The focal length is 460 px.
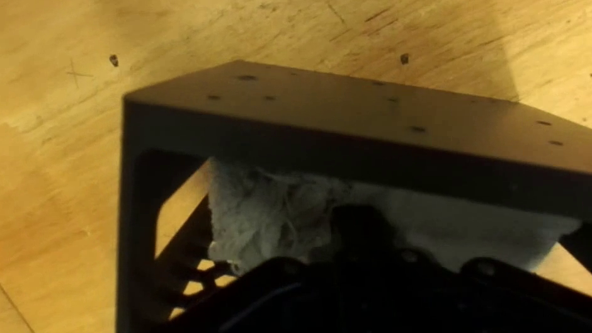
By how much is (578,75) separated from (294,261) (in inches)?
6.78

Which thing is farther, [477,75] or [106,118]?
[106,118]

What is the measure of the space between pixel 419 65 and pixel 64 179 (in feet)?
0.651

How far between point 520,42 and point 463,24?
2.7 cm

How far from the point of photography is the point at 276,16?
221 millimetres

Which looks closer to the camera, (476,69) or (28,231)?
(476,69)

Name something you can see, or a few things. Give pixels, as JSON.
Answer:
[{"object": "towel", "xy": [258, 221]}]

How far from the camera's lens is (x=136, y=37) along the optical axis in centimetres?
22.8

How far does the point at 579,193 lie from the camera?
4.25 inches

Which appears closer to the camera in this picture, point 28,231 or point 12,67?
point 12,67

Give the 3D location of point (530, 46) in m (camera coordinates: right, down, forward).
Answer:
(0.106, -0.054, 0.215)

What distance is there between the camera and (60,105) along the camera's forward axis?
9.51 inches

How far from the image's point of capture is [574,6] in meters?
0.210

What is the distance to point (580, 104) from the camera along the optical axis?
0.725ft

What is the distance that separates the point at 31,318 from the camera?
282 mm

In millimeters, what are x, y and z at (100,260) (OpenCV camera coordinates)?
(-115, 55, 266)

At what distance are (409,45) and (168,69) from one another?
0.388ft

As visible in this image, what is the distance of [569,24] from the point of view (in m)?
0.212
